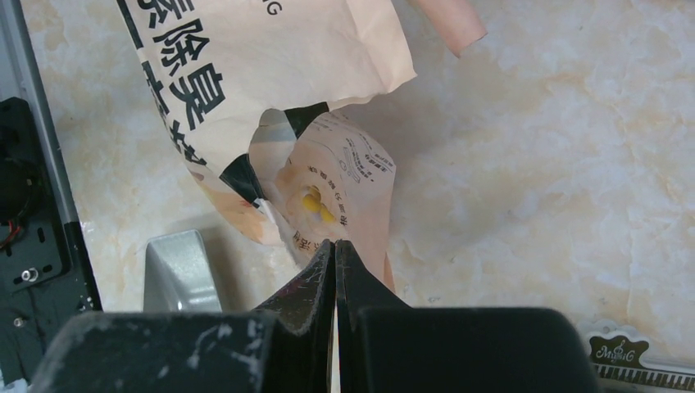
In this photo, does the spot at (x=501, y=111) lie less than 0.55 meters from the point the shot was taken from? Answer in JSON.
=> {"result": true}
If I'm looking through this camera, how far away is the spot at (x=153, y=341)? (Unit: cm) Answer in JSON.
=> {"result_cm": 3.2}
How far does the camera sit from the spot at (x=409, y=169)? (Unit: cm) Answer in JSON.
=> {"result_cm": 31.6}
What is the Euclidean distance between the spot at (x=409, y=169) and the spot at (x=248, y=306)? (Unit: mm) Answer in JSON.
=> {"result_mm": 194}
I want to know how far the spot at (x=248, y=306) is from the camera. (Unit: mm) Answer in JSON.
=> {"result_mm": 329}
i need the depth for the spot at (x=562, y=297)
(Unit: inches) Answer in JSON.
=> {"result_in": 11.4}
